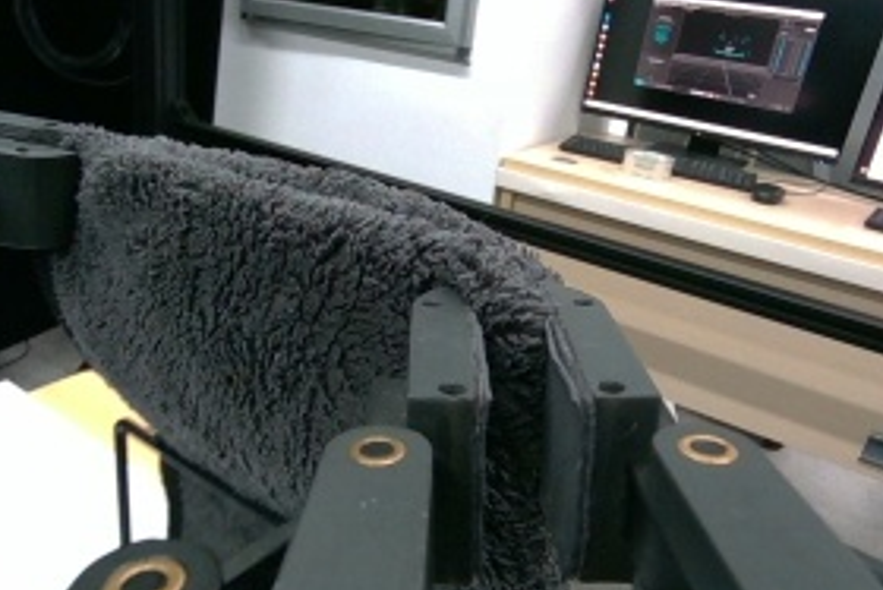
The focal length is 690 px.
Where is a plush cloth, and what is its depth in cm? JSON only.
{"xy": [247, 266], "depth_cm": 13.3}
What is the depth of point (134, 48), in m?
1.451
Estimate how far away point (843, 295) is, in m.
1.161
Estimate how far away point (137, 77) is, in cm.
147.3
